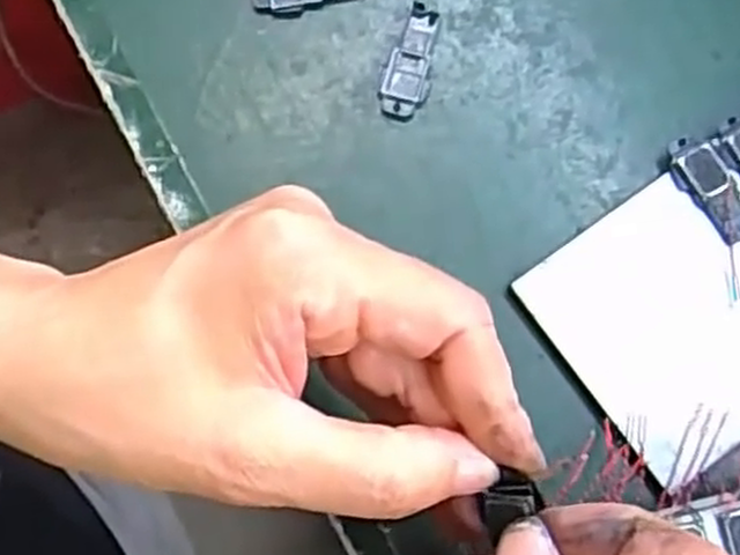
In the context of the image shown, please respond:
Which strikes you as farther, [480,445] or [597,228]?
[597,228]

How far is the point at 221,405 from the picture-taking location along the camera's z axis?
0.668ft

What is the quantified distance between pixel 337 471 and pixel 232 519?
230 millimetres

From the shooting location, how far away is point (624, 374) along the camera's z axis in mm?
284

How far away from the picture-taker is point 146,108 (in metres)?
0.314

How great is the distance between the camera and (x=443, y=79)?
31.2 cm

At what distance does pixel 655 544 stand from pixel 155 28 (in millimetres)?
227

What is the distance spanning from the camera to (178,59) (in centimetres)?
31.5

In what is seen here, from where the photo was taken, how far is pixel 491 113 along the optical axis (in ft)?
1.017

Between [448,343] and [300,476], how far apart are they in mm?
44

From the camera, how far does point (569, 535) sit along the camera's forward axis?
21.2 centimetres

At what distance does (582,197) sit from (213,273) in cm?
14.7

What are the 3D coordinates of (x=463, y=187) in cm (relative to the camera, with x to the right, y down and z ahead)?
(3.1, -3.0, 30.6)

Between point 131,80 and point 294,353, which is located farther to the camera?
point 131,80

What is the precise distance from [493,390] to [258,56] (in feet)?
0.525

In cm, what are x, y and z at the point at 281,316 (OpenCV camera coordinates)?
(-1.9, 0.8, 20.0)

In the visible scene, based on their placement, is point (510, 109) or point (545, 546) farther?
point (510, 109)

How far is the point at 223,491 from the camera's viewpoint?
0.204 metres

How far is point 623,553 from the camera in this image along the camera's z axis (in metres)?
0.207

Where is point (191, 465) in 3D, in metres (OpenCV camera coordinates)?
(-0.039, 0.041, 0.204)

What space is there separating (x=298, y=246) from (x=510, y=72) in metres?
0.144
